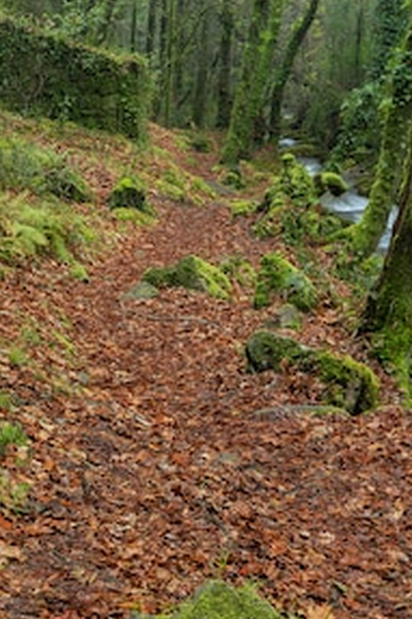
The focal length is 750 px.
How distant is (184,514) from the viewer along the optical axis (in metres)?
5.19

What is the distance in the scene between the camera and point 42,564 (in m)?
4.30

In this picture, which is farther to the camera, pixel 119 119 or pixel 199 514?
pixel 119 119

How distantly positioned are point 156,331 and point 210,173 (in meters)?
14.8

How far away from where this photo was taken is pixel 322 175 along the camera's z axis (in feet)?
74.8

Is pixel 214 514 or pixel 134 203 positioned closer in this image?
pixel 214 514

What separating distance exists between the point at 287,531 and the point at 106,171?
11.9 metres

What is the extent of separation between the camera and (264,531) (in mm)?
5120

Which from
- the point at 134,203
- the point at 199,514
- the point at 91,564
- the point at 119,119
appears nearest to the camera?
the point at 91,564

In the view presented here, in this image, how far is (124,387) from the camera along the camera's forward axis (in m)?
7.30

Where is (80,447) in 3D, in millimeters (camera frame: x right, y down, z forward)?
(-991, 1088, 5836)

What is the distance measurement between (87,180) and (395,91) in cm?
592

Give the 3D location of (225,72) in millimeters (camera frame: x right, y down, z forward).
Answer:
(710, -9402, 29959)

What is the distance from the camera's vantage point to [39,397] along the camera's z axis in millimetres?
6262

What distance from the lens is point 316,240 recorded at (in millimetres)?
15329

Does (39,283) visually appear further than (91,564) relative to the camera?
Yes

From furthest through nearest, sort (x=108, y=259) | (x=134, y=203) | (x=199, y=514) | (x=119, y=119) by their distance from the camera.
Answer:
1. (x=119, y=119)
2. (x=134, y=203)
3. (x=108, y=259)
4. (x=199, y=514)

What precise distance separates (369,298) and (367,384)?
1.30 metres

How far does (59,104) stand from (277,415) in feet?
42.2

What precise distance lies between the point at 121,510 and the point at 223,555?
80 centimetres

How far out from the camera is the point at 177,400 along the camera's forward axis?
7.30 metres

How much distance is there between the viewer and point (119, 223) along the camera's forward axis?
13305mm

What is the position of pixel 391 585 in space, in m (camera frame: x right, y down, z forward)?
(1.11, 1.67, 4.71)
